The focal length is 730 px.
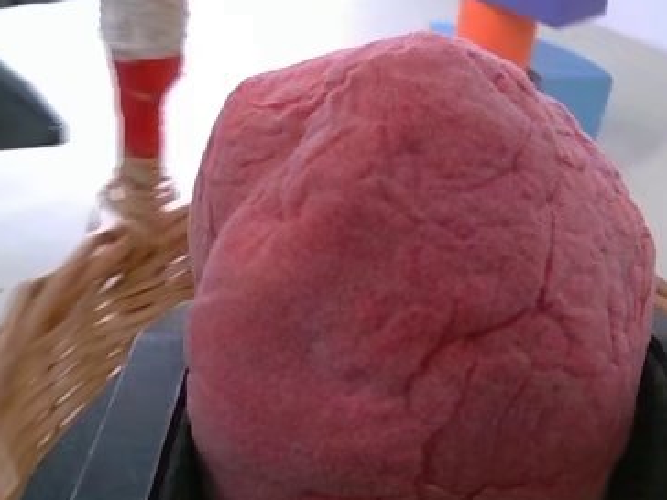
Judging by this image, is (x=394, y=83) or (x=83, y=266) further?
(x=83, y=266)

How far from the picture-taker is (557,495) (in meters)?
0.07

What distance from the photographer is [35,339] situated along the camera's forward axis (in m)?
0.17

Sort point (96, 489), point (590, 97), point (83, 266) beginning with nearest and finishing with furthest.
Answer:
point (96, 489) → point (83, 266) → point (590, 97)

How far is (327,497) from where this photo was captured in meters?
0.06

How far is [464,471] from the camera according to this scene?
64mm

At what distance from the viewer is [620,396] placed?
0.07 meters

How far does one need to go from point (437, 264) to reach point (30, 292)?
13.8cm

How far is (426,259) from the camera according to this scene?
0.208ft

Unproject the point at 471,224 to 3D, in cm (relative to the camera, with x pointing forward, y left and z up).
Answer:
(6.5, -1.2, 0.2)

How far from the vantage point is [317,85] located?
7.6cm

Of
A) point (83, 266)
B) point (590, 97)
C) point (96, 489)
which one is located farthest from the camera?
point (590, 97)

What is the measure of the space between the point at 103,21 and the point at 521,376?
13.5 centimetres

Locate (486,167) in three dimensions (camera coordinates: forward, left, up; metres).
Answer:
(0.067, -0.014, 0.008)

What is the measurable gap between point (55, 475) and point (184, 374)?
0.01m

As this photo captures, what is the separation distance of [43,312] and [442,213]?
0.436 ft

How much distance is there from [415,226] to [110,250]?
0.473ft

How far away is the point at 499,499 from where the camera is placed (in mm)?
66

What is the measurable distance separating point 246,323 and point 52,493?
2.2 centimetres

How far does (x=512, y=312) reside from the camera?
0.06 metres

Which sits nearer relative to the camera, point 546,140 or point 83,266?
point 546,140

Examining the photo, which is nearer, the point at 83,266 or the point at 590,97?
the point at 83,266

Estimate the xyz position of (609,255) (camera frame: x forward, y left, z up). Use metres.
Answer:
(0.071, -0.027, -0.001)
